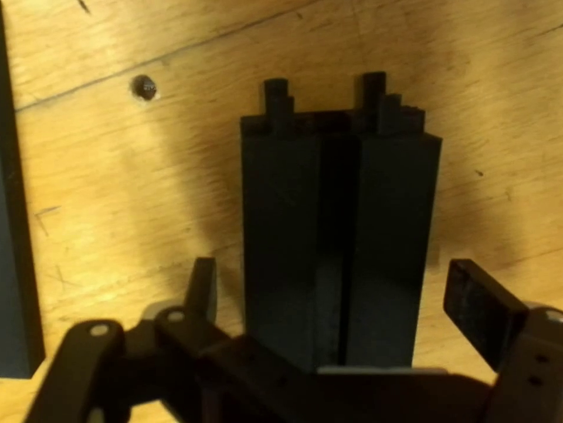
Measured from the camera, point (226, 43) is 6.0 inches away.
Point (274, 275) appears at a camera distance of 5.9 inches.
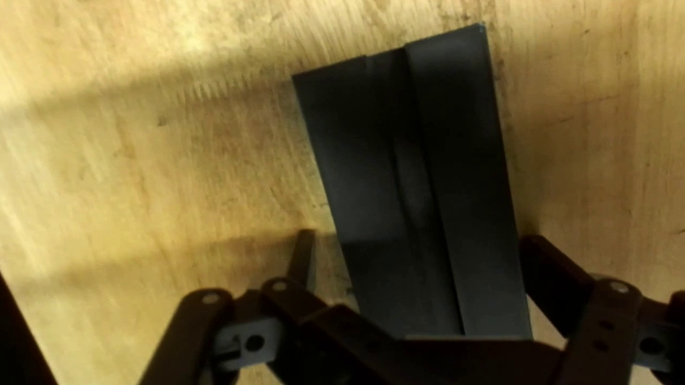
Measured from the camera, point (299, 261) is 5.2 inches away.
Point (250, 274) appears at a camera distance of 6.3 inches.
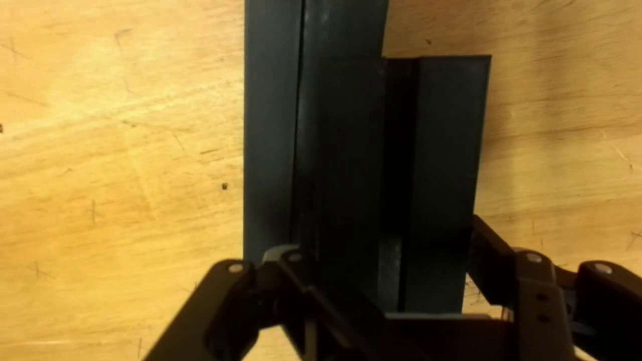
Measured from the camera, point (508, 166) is 8.8 inches away.
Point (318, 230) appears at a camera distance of 5.3 inches.
